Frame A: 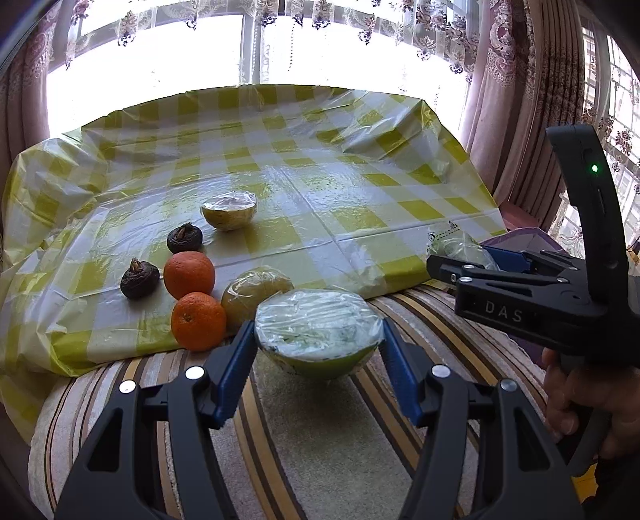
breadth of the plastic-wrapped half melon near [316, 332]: 0.06 m
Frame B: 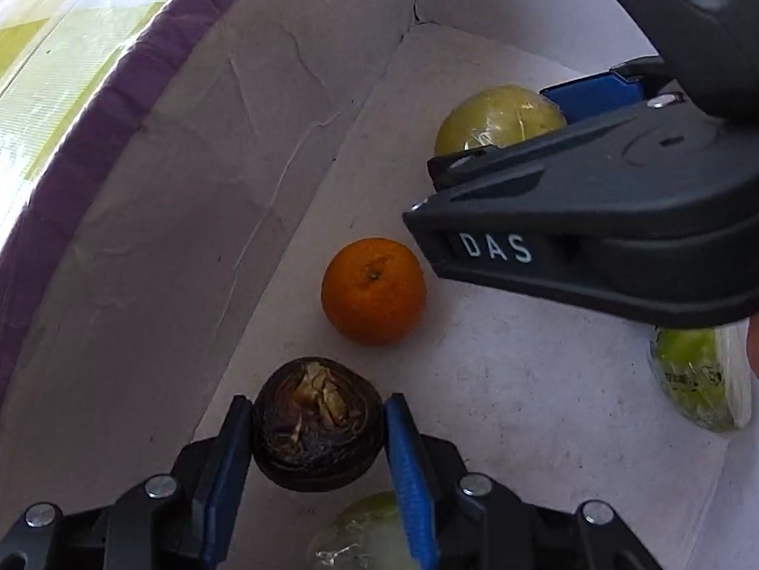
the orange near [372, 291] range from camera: 0.13 m
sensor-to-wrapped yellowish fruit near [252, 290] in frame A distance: 0.17 m
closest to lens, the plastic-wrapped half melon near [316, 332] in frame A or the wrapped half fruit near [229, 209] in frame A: the plastic-wrapped half melon
